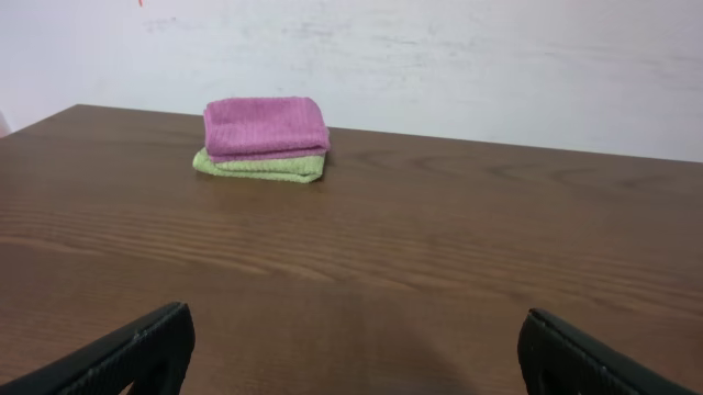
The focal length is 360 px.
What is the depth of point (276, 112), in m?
0.48
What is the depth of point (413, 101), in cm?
62.3
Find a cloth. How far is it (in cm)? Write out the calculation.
Pixel: (259, 127)
Edges: (206, 131), (324, 124)
Apparent span = √((324 − 206)² + (131 − 124)²) = 118 px
True span ≈ 15.1 cm
Distance = focal length × true span / apparent span = 360 × 15.1 / 118 = 46.1 cm
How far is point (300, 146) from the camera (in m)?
0.45
